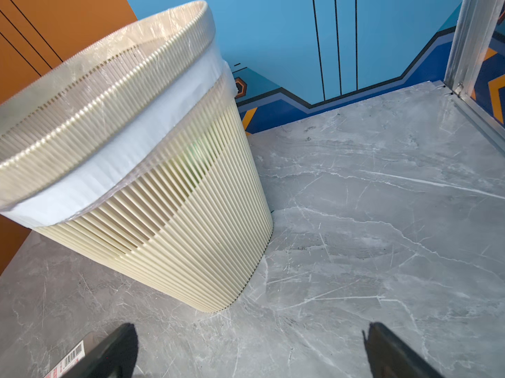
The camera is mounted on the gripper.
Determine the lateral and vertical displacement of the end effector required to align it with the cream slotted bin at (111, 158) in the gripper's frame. 0.089 metres to the left / 0.042 metres up
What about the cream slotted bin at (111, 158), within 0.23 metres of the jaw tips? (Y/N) Y
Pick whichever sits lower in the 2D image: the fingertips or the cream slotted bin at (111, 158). the fingertips
